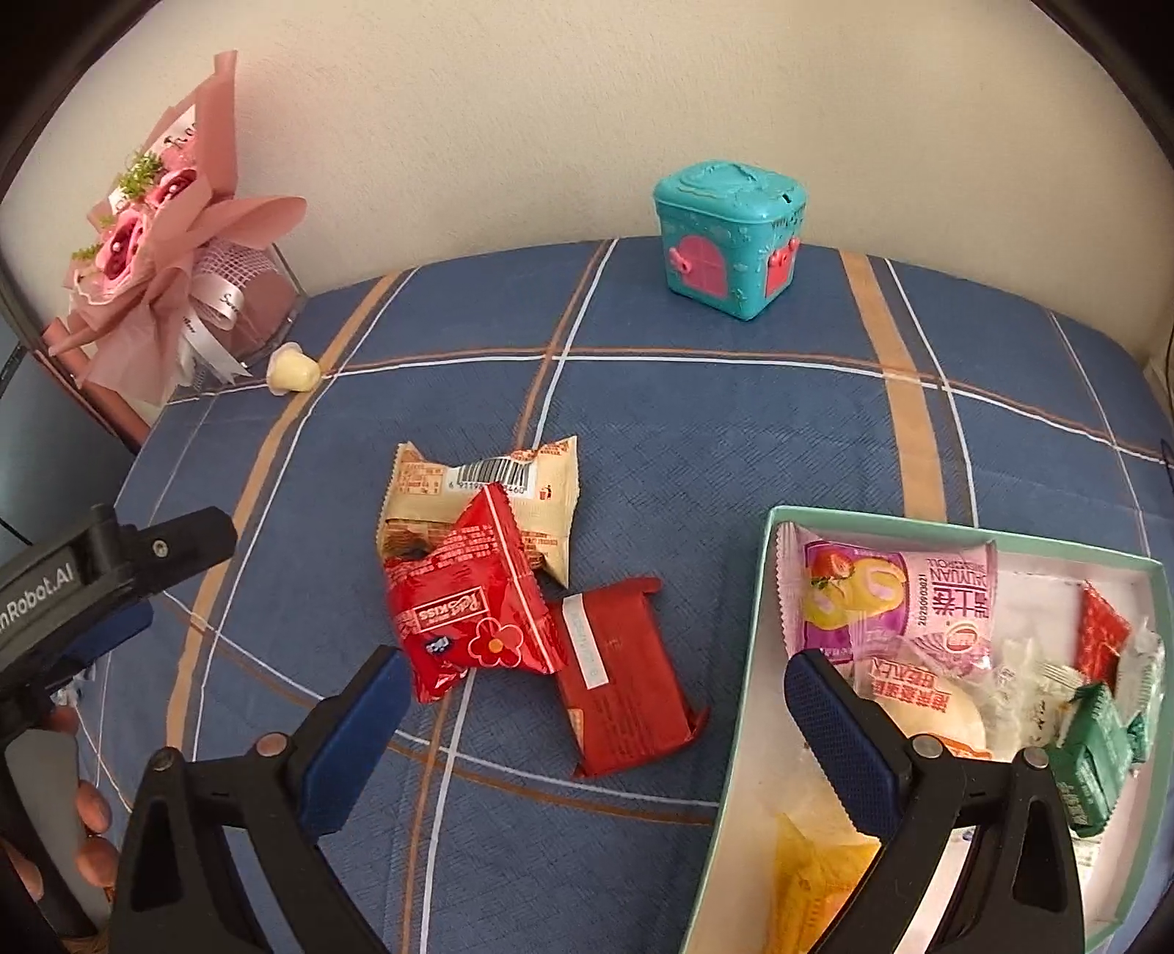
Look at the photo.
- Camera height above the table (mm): 182
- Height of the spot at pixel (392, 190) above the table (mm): 77
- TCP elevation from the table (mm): 52
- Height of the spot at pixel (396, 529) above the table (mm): 29
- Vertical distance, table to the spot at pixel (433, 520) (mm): 34
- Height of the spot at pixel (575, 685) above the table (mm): 21
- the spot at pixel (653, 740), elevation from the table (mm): 22
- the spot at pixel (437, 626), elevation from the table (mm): 41
